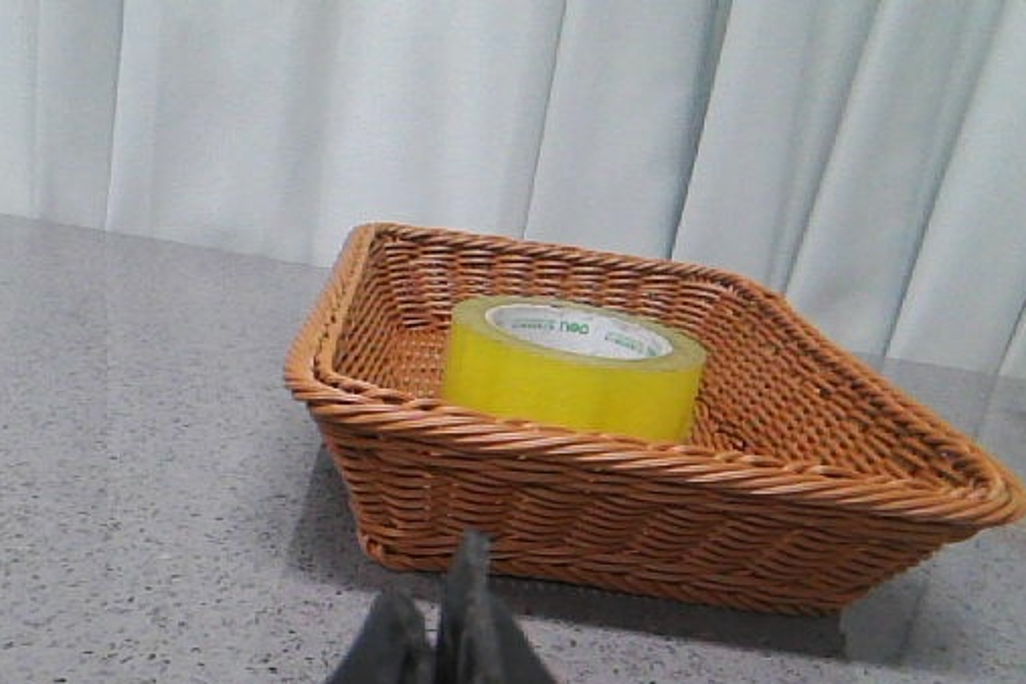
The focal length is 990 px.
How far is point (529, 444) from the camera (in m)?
0.289
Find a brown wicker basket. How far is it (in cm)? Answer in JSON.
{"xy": [814, 484], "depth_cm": 29.5}
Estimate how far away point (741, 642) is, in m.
0.330
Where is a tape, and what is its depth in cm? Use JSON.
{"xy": [553, 363], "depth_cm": 38.4}
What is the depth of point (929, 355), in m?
0.804
